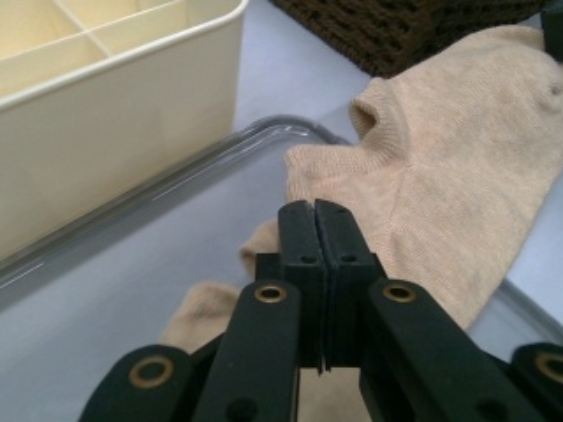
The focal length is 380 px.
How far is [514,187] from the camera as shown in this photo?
0.463ft

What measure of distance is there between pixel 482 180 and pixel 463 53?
6.7 centimetres

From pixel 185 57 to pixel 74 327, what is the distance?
0.392ft

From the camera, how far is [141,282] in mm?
167

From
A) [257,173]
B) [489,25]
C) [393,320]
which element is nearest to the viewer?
[393,320]

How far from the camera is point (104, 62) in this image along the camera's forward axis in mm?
131

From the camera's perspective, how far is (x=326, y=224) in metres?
0.094

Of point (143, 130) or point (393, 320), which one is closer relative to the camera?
point (393, 320)

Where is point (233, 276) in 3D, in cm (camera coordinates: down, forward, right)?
(3.0, 17.3, -2.2)

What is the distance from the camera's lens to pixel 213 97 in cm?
18.3

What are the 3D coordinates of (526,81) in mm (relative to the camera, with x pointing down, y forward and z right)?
(-51, 152, 97)

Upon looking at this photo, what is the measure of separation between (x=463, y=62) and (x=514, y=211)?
0.228 feet

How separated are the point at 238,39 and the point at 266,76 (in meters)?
0.085

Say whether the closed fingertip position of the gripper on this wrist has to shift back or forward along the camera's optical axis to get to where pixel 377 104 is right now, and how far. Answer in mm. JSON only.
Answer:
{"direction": "forward", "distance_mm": 24}

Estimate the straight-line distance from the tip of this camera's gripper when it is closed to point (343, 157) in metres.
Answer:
0.034

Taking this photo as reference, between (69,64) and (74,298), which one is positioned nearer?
(74,298)

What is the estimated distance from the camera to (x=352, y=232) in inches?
3.54

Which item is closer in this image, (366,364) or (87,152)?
(366,364)

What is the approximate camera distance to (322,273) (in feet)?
0.259

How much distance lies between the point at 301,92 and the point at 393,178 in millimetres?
138

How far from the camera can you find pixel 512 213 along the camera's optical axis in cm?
13.4

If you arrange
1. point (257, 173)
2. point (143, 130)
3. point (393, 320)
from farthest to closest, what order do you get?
point (257, 173)
point (143, 130)
point (393, 320)

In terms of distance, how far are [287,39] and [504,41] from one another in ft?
0.492

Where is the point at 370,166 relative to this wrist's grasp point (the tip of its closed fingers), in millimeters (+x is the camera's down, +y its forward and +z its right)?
(-23, 17, 24)

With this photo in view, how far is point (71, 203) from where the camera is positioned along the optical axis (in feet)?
0.543

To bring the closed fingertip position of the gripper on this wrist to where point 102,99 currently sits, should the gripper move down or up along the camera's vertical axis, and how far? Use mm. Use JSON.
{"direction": "up", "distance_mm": 49}

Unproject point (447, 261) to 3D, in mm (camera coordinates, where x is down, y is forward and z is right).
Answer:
(15, 114, 49)
